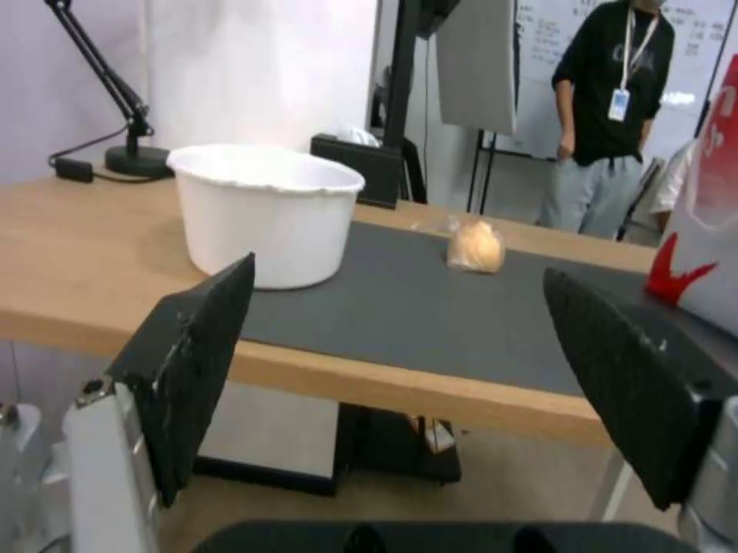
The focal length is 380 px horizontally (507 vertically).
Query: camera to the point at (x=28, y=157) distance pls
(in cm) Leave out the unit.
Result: 90.9
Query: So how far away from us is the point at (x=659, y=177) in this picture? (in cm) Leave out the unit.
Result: 210.0
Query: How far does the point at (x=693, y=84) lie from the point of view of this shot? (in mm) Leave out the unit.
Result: 2765
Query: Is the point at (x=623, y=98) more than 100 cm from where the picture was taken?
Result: yes
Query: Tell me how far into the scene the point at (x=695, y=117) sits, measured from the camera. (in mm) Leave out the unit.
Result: 2850
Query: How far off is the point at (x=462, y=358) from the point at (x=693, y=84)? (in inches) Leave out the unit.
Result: 139.0
